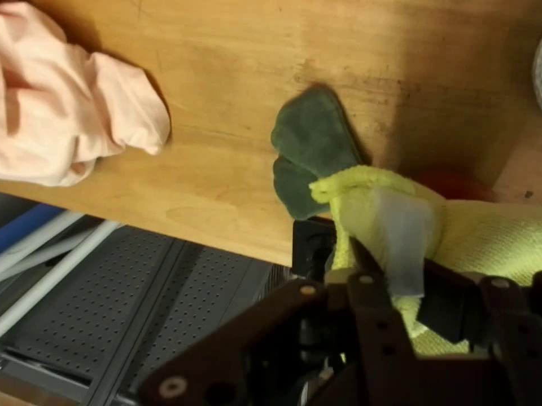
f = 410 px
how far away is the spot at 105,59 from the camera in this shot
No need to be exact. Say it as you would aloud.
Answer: thirty-three centimetres
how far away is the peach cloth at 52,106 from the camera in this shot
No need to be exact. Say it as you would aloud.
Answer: thirty-two centimetres
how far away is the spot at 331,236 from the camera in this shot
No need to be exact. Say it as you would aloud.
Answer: thirty-seven centimetres
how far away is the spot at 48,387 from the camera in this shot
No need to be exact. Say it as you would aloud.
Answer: ninety-three centimetres
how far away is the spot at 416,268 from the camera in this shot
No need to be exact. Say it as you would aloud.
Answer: fourteen centimetres
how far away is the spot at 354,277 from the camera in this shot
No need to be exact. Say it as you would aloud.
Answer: twelve centimetres
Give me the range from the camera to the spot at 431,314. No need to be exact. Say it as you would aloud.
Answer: thirteen centimetres
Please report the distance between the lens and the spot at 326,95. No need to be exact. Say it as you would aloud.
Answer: twenty-eight centimetres
